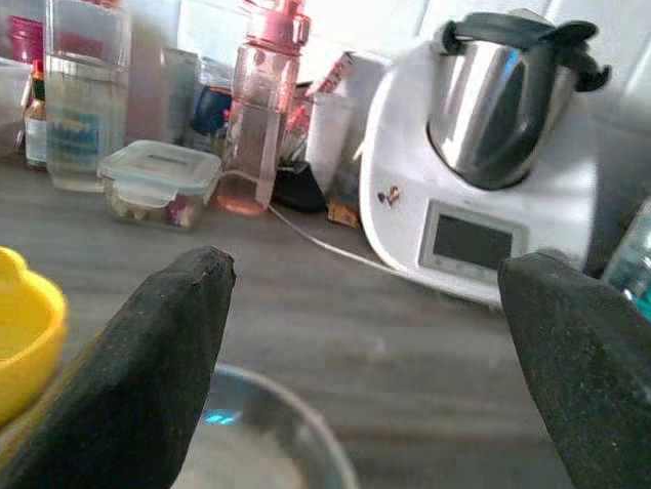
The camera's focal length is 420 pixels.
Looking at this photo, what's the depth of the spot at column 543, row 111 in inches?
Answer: About 16.2 in from the camera.
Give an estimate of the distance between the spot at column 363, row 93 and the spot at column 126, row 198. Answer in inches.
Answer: I'd say 16.4 in.
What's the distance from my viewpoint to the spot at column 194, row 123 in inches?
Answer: Depth: 24.9 in.
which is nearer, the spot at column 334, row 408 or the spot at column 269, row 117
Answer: The spot at column 334, row 408 is closer to the camera.
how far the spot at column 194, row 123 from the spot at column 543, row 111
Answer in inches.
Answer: Close to 18.8 in.
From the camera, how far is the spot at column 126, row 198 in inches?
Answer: Close to 16.0 in.
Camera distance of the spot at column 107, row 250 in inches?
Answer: Approximately 15.2 in.
